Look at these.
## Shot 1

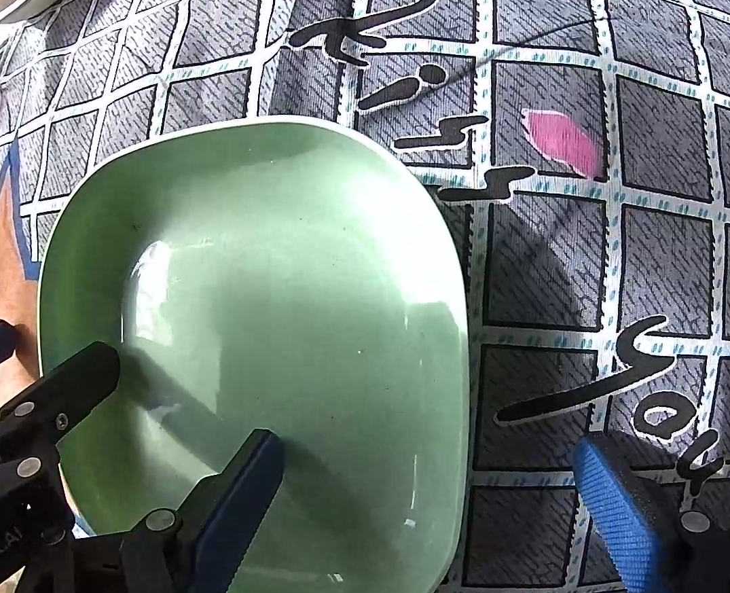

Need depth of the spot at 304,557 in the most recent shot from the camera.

Relative to the camera, the spot at 304,557 in the most recent shot sits at a depth of 11.3 centimetres.

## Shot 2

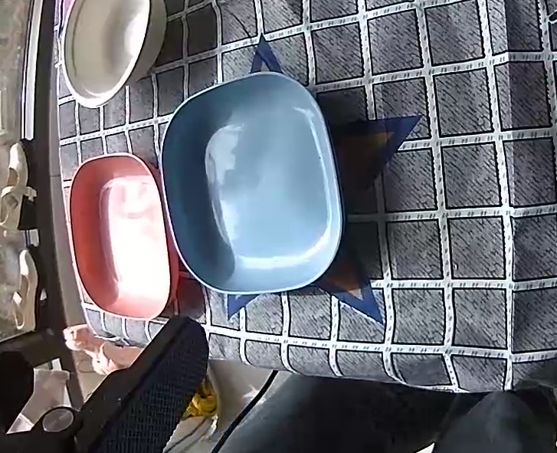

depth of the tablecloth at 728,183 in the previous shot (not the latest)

Measured from the camera, the tablecloth at 728,183 in the previous shot (not the latest) is 9.1 centimetres away.

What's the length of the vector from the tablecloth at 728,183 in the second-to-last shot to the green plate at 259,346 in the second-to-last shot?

Between the tablecloth at 728,183 in the second-to-last shot and the green plate at 259,346 in the second-to-last shot, the distance is 15.7 centimetres.

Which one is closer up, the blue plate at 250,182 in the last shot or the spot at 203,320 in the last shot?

Between the blue plate at 250,182 in the last shot and the spot at 203,320 in the last shot, the lens is nearest to the blue plate at 250,182 in the last shot.

